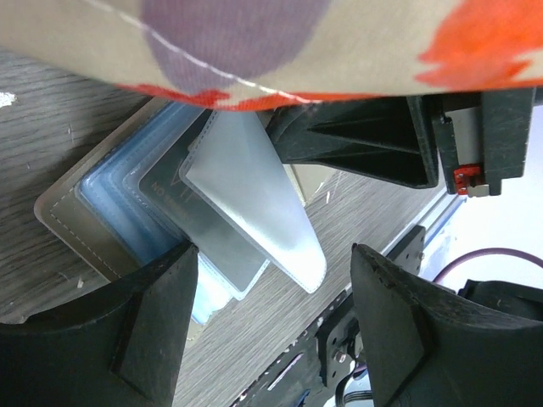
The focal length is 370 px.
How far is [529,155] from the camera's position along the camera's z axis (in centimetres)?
49.2

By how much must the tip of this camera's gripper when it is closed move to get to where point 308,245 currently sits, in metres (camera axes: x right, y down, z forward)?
(0.015, -0.001, 0.009)

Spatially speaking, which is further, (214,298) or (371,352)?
(214,298)

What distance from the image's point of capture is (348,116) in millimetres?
133

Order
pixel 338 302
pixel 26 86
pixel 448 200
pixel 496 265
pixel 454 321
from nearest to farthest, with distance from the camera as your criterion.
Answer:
pixel 454 321 < pixel 26 86 < pixel 338 302 < pixel 448 200 < pixel 496 265

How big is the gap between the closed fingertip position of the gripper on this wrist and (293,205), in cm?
2.1

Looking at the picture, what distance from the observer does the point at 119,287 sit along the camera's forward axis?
0.308ft

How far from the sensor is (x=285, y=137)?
0.496ft

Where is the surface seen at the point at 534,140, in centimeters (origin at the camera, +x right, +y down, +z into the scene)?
(35.4, -8.5, 48.0)

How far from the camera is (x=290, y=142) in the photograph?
0.503ft

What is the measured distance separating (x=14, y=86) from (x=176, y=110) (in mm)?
46

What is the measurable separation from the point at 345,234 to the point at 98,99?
0.204m

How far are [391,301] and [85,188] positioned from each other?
0.093 m

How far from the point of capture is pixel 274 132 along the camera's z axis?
153 mm

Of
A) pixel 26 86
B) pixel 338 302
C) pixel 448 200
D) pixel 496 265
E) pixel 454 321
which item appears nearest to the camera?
pixel 454 321

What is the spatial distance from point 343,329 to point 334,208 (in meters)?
0.110

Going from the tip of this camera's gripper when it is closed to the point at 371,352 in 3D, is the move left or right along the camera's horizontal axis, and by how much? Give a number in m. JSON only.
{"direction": "right", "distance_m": 0.030}

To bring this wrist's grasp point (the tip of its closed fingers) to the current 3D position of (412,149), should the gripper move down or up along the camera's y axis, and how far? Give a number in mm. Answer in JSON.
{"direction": "up", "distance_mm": 37}

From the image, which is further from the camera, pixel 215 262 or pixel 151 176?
pixel 215 262

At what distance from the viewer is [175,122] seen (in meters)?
0.127

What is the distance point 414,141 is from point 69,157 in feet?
0.367

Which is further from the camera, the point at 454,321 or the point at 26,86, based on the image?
the point at 26,86

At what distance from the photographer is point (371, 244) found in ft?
1.063

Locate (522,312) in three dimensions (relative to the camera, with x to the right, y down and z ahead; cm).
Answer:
(18.6, 8.1, 26.4)

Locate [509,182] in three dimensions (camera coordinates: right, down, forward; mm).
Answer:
(347, -30, 523)

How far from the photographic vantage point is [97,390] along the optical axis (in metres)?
0.068

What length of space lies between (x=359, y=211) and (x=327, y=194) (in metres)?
0.055
